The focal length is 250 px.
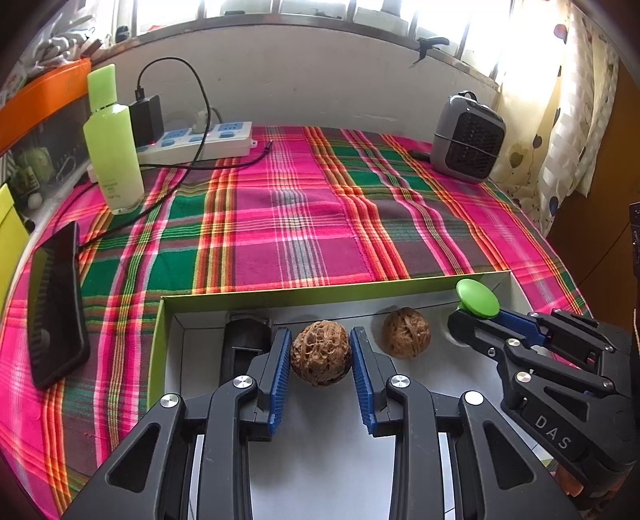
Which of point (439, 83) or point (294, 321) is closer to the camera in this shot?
point (294, 321)

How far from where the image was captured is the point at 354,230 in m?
0.210

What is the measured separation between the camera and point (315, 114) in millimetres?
427

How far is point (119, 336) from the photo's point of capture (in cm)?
12.0

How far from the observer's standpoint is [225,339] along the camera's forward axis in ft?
0.372

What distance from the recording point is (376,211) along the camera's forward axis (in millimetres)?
223

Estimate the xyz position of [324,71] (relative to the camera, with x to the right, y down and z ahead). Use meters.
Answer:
(0.009, -0.386, 0.357)

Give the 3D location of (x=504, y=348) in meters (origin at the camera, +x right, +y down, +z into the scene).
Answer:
(0.092, 0.038, 0.093)

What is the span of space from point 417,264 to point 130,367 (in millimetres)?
225

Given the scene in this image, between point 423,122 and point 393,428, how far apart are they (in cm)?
61.0

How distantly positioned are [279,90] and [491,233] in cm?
43.4

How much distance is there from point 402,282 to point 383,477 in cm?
11.2

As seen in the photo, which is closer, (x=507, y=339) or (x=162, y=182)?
(x=507, y=339)

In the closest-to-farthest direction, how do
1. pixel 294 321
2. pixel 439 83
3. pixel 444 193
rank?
pixel 294 321 → pixel 444 193 → pixel 439 83

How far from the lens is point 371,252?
19.5 cm

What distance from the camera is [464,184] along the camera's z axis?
327 mm

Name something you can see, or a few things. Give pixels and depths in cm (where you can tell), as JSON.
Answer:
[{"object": "rough brown walnut", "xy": [321, 351], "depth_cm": 10.3}, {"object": "black phone", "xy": [56, 303]}, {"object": "small grey heater", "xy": [468, 137], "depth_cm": 27.2}, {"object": "green bottle", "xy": [112, 144]}]

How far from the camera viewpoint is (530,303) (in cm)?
18.6
